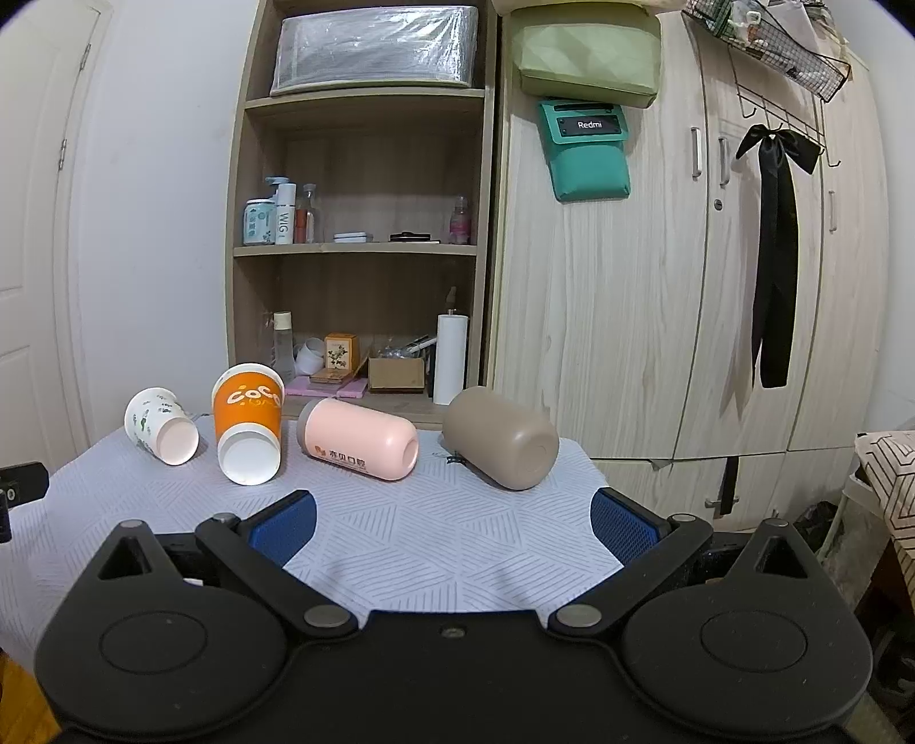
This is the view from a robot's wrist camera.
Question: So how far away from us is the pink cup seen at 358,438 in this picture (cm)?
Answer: 38.1 centimeters

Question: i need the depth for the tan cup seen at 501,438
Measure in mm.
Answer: 378 millimeters

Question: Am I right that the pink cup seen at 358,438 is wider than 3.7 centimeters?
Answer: yes

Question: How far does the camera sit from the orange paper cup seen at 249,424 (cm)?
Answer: 34.9 centimeters

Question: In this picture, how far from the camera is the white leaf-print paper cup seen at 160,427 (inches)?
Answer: 13.5 inches

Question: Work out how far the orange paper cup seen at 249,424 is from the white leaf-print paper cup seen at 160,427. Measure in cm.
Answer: 10.2 centimeters

